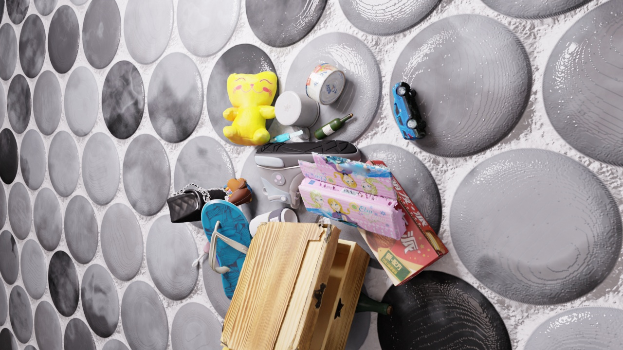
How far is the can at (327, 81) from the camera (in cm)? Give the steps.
Edge pixels: (335, 67), (314, 100)
Real span across the line of sight ≈ 8.7 cm
Span in the image = √((335 - 314)² + (100 - 67)²) = 39 px
Focal length ≈ 450 px
Distance from the camera = focal length × real span / span in the image = 450 × 8.7 / 39 = 100.4 cm
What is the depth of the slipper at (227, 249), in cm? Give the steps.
Edge pixels: (211, 199), (231, 298)
Real span across the line of sight ≈ 25.5 cm
Span in the image = √((231 - 211)² + (298 - 199)²) = 101 px
Distance from the camera = focal length × real span / span in the image = 450 × 25.5 / 101 = 113.6 cm
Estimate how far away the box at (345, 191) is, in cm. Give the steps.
Edge pixels: (299, 188), (404, 220)
Real span across the line of sight ≈ 21.4 cm
Span in the image = √((404 - 299)² + (220 - 188)²) = 110 px
Distance from the camera = focal length × real span / span in the image = 450 × 21.4 / 110 = 87.5 cm
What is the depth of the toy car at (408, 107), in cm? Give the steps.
Edge pixels: (397, 82), (416, 139)
Real span across the line of sight ≈ 11.8 cm
Span in the image = √((416 - 397)² + (139 - 82)²) = 60 px
Distance from the camera = focal length × real span / span in the image = 450 × 11.8 / 60 = 88.5 cm
